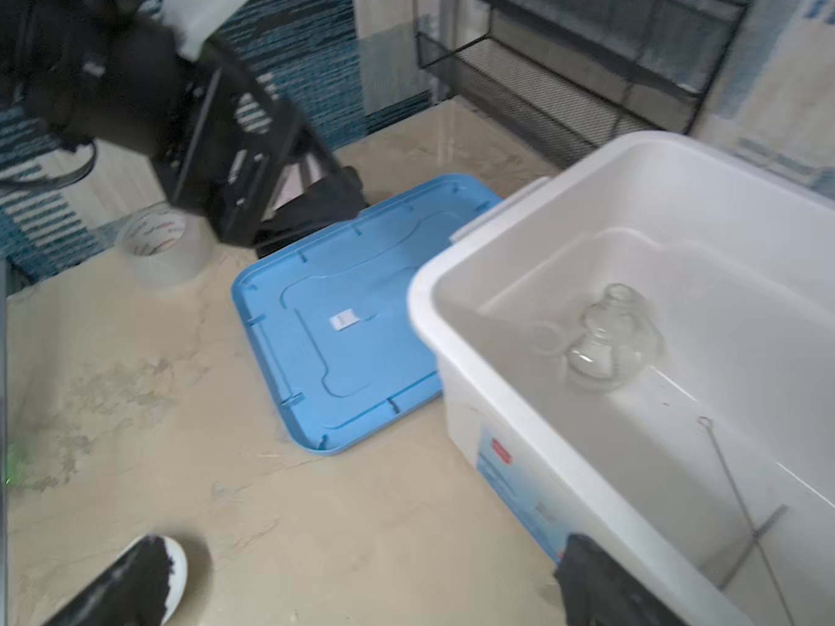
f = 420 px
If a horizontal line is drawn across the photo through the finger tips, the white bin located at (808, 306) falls above it.
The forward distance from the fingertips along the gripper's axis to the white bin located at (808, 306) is 0.17 meters.
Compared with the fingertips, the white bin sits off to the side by 0.27 meters right.
